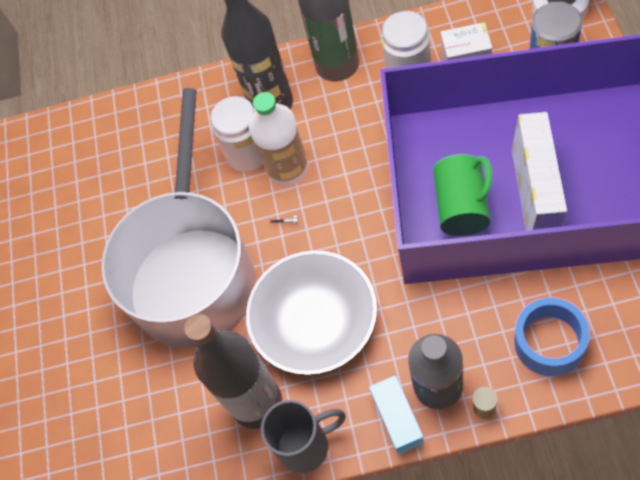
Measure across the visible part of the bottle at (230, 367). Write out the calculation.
Physical span ≈ 7.3 cm
Endpoints: (207, 389), (252, 348)
Span in pixels = √((252 - 207)² + (389 - 348)²) = 61 px
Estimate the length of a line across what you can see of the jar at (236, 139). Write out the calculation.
Physical span ≈ 12.1 cm
Endpoints: (231, 97), (240, 170)
Span in pixels = √((240 - 231)² + (170 - 97)²) = 74 px
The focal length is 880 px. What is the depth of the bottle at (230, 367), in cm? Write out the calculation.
Distance from the camera = focal length · physical span / span in pixels = 880 · 7.3 / 61 = 105.3 cm
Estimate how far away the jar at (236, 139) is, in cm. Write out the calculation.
Distance from the camera = focal length · physical span / span in pixels = 880 · 12.1 / 74 = 143.9 cm
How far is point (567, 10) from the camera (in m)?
1.324
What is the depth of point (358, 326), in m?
1.252
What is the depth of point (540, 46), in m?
1.335
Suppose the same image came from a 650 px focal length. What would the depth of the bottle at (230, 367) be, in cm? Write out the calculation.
Distance from the camera = focal length · physical span / span in pixels = 650 · 7.3 / 61 = 77.8 cm
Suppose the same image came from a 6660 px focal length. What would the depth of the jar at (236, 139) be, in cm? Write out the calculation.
Distance from the camera = focal length · physical span / span in pixels = 6660 · 12.1 / 74 = 1089.0 cm
